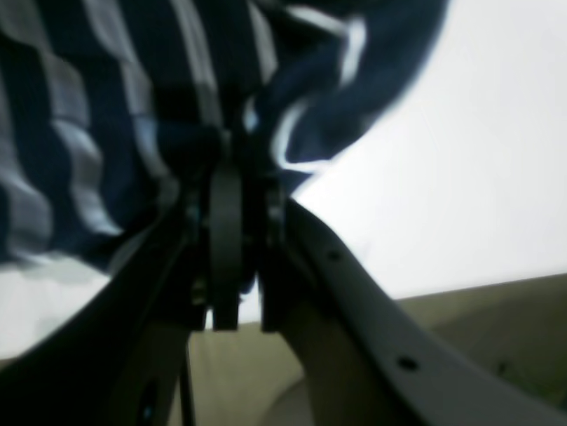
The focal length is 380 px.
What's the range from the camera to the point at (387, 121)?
I'd say 19.7 cm.
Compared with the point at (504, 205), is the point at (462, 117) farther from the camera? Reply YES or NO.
NO.
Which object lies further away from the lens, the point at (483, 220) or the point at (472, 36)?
That's the point at (483, 220).
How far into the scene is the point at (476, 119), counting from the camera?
Depth: 21.3 cm.
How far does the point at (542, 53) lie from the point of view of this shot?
Roughly 20.4 cm from the viewpoint.
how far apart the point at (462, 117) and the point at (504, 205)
About 7.4 cm apart.
